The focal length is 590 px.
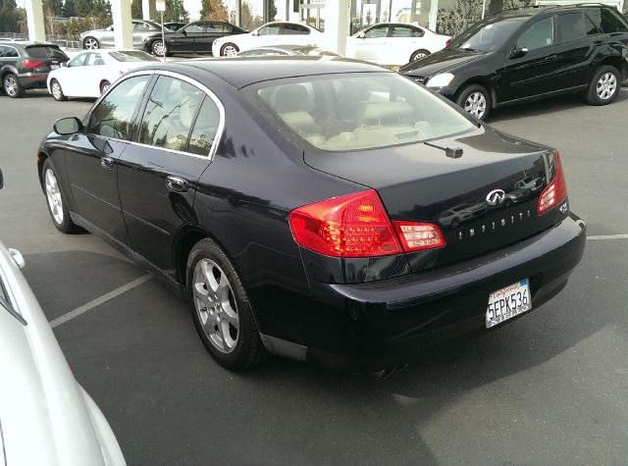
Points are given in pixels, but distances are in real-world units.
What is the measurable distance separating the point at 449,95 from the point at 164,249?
6.93 m

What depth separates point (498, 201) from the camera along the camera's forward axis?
2721 millimetres

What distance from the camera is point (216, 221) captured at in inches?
114

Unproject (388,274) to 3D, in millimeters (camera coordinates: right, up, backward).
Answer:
(306, -170, -2449)

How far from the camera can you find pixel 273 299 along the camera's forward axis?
2.66m

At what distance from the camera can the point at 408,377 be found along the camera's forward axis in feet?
10.00

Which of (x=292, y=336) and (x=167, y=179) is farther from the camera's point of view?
(x=167, y=179)

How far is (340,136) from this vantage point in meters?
3.04

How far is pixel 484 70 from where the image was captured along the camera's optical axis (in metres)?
9.52

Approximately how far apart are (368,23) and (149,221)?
25077mm

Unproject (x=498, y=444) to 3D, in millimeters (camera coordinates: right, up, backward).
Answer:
(794, -909, -2545)

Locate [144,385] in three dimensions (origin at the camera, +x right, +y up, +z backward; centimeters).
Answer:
(-87, -78, -304)

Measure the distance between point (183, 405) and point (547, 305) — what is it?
90.9 inches

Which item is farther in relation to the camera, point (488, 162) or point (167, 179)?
point (167, 179)

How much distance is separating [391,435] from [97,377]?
61.5 inches

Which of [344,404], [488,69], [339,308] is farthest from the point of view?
[488,69]

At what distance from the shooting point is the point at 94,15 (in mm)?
64125

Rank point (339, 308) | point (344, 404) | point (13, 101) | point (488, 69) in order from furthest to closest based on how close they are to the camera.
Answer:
1. point (13, 101)
2. point (488, 69)
3. point (344, 404)
4. point (339, 308)

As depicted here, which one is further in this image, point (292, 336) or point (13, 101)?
point (13, 101)

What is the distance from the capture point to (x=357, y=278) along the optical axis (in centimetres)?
242

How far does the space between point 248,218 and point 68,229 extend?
3.17 m

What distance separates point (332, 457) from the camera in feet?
8.20

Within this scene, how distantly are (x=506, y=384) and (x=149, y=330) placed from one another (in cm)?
208
